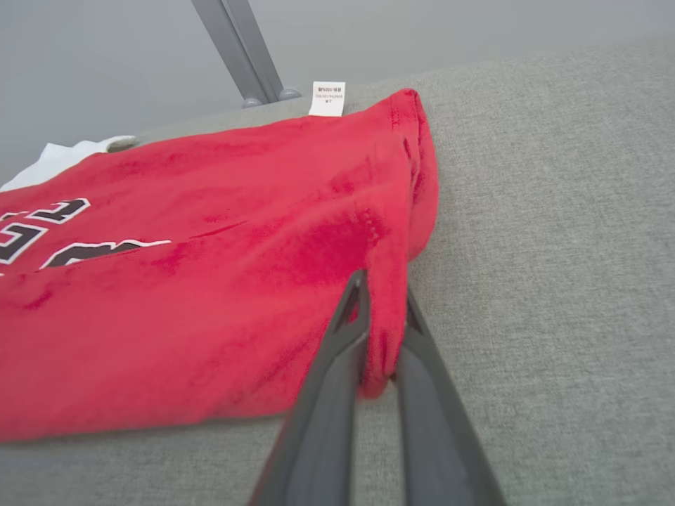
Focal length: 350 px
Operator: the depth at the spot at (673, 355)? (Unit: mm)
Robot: ~119 millimeters.
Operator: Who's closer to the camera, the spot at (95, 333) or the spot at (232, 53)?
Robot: The spot at (95, 333).
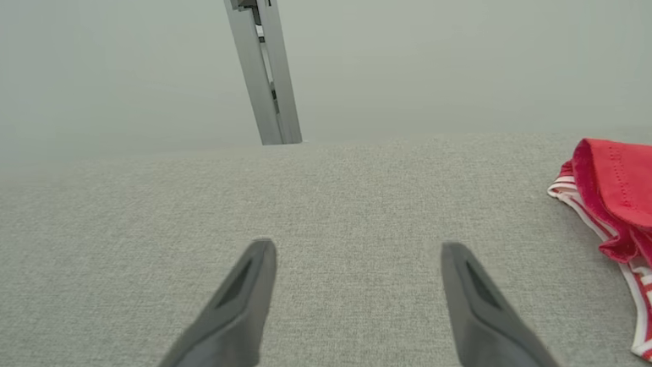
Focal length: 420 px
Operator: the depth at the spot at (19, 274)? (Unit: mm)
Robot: ~299 millimeters.
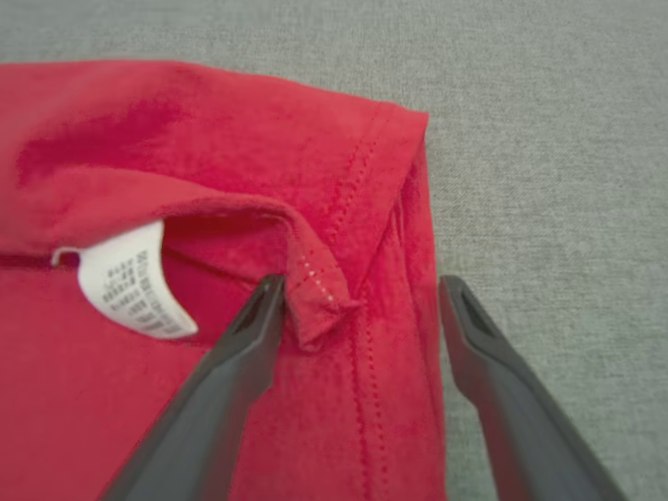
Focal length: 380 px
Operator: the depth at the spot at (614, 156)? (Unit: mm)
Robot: ~133 millimeters.
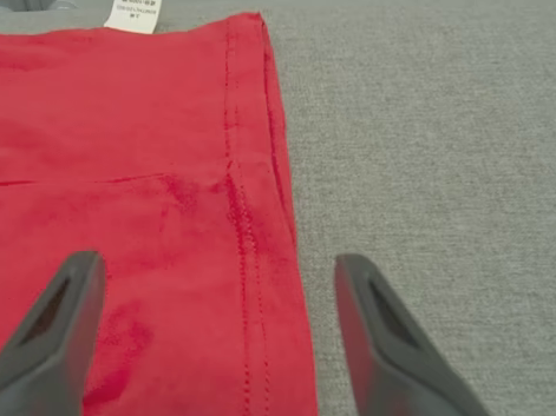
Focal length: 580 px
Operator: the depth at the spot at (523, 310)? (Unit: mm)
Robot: ~187 millimeters.
